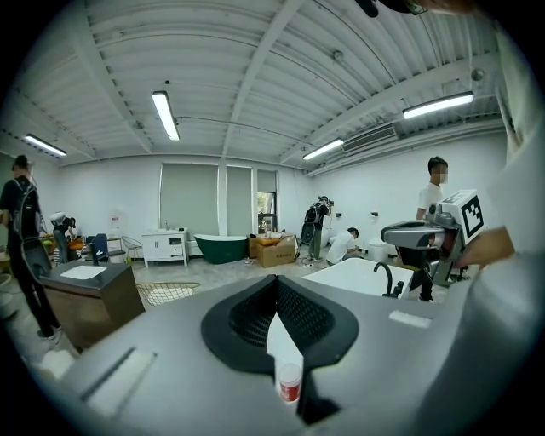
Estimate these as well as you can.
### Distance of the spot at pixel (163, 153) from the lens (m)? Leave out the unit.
2.29

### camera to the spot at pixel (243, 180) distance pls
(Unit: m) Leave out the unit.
3.57

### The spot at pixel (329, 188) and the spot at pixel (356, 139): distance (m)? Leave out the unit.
1.90

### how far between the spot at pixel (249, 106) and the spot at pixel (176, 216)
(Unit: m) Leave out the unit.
2.90

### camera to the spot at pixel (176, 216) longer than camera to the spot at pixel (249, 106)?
Yes.

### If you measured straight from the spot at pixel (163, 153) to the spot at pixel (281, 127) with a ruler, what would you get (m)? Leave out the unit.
2.78

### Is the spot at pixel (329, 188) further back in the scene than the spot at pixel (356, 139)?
Yes.

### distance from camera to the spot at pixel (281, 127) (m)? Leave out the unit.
2.25

